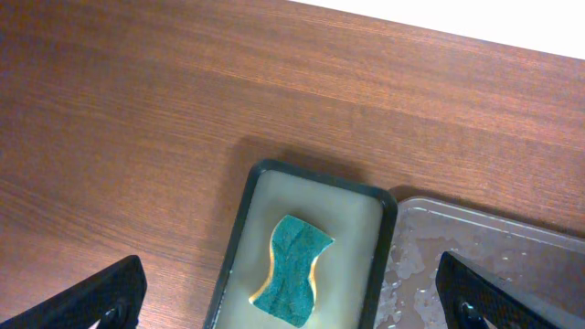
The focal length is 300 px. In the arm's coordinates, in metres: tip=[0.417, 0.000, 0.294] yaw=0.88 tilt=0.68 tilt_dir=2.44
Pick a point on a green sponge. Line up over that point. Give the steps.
Green sponge: at (285, 297)
Where the gripper would land: (289, 243)
Offset right in the image ≈ -0.004 m
Offset up in the image ≈ -0.061 m
Image right, in the arm's axes = (cos(yaw), sin(yaw)) = (cos(0.88), sin(0.88)) = (0.637, 0.771)
Image up, in the arm's axes = (-sin(yaw), cos(yaw)) = (-0.771, 0.637)
Move = offset right × image right + offset up × image up = -0.004 × (0.637, 0.771) + (-0.061) × (-0.771, 0.637) = (0.044, -0.042) m
Goal = tip + move = (0.417, 0.000) + (0.044, -0.042) = (0.461, -0.042) m
Distance to move = √(0.044² + (-0.042)²) = 0.061 m
Lined up before moving (within 0.02 m)? 0.061 ≥ 0.02, so no
